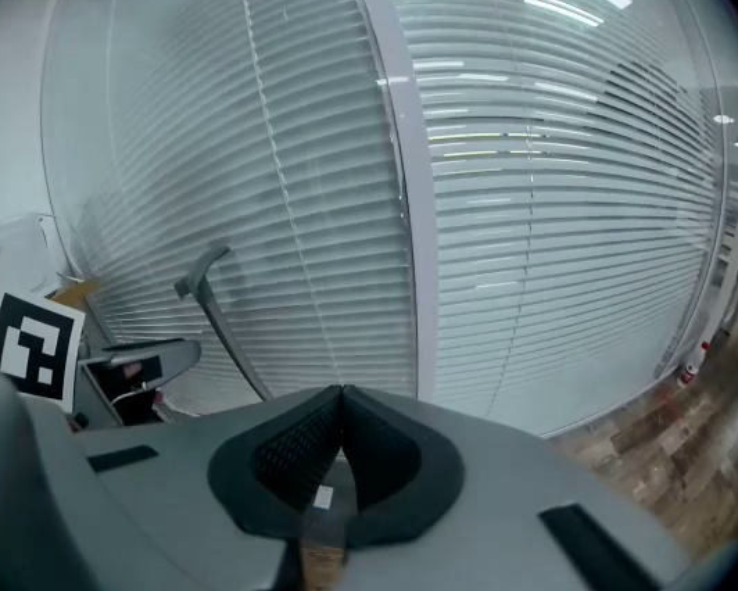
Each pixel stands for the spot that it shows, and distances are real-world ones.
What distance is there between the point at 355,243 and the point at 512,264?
0.222 m

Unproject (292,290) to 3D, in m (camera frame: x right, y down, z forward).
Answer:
(-0.116, -0.007, 0.302)

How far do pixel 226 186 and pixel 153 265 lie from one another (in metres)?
0.253

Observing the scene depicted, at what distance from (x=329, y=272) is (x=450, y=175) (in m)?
0.197

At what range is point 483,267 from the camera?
0.892ft

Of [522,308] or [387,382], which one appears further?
[387,382]

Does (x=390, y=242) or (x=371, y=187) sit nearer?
(x=371, y=187)

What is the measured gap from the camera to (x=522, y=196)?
22.2 cm

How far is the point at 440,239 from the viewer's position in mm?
255

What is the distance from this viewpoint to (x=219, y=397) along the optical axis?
0.490 meters

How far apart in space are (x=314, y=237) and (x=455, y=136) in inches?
8.33

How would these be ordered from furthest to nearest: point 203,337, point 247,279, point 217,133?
point 203,337, point 247,279, point 217,133

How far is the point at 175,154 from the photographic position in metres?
0.194

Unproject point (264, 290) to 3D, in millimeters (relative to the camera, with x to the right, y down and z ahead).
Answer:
(-164, -7, 304)

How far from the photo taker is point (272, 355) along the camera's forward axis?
1.237 ft

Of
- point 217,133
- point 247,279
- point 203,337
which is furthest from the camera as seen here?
point 203,337

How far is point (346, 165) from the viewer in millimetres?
217

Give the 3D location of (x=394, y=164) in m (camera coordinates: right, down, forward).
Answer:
(0.032, -0.149, 0.215)

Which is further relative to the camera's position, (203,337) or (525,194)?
(203,337)

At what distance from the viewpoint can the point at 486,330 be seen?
0.326 meters

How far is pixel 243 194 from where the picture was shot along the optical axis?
9.12 inches

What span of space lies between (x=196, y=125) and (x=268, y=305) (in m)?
0.296

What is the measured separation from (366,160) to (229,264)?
251 mm
